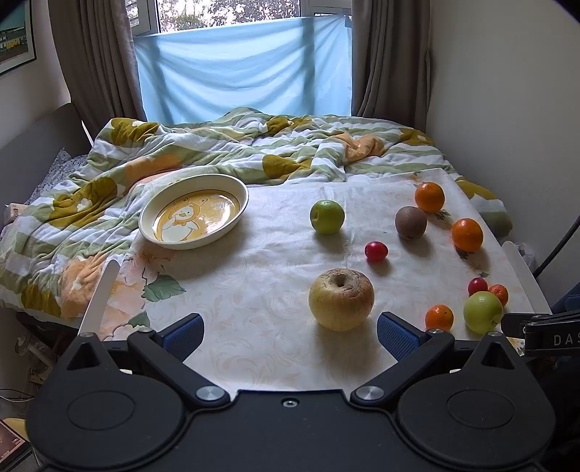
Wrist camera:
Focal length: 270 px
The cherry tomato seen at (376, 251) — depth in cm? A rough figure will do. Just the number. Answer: 36
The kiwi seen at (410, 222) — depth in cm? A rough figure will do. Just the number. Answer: 38
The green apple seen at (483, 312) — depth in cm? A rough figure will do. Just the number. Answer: 26
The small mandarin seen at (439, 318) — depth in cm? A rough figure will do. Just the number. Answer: 27
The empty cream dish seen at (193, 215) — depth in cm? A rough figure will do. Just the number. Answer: 45
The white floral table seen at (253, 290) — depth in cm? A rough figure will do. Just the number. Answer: 34
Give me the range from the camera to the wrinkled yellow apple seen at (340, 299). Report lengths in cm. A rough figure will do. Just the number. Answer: 26
